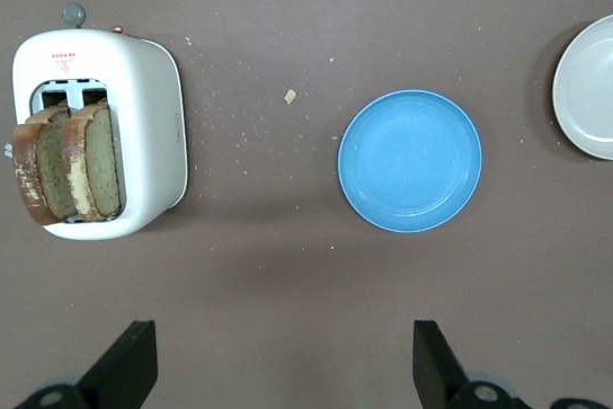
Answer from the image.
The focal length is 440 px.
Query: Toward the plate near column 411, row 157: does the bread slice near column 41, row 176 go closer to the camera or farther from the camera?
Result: Farther
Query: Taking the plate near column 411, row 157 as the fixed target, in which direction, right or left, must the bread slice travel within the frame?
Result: Right
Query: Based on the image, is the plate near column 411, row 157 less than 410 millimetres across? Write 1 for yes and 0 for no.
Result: 1
